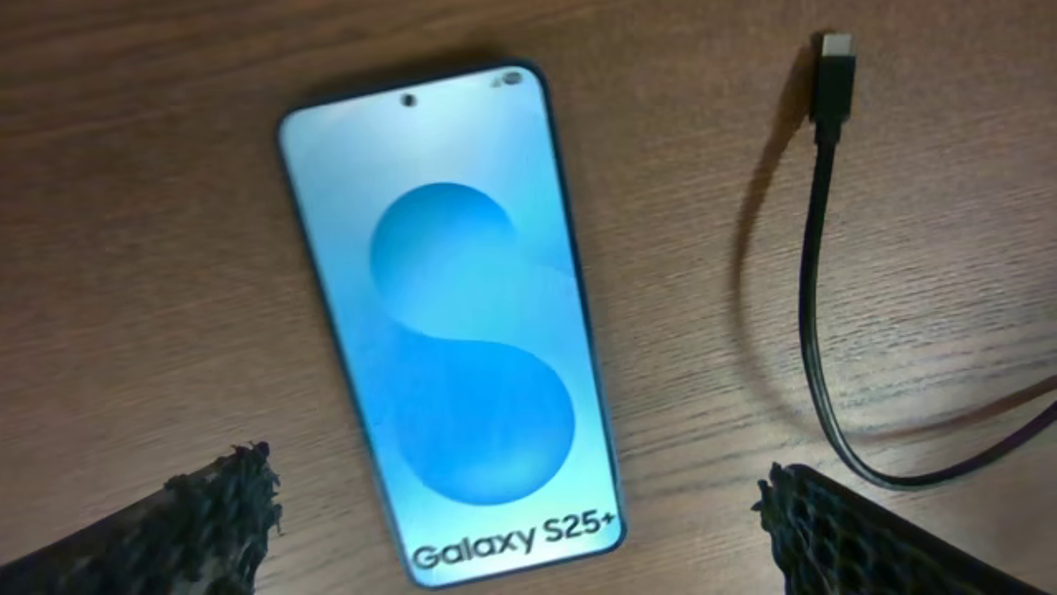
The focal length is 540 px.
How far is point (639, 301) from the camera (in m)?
0.173
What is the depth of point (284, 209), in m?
0.158
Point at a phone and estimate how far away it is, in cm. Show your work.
Position in the image: (423, 167)
Endpoints: (341, 353), (583, 301)
Apparent size = √((583 − 341)² + (353 − 301)²) = 248 px
Actual size ≈ 7.4 cm
Depth = focal length × actual size ÷ apparent size = 540 × 7.4 ÷ 248 = 16.1 cm
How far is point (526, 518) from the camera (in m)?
0.177
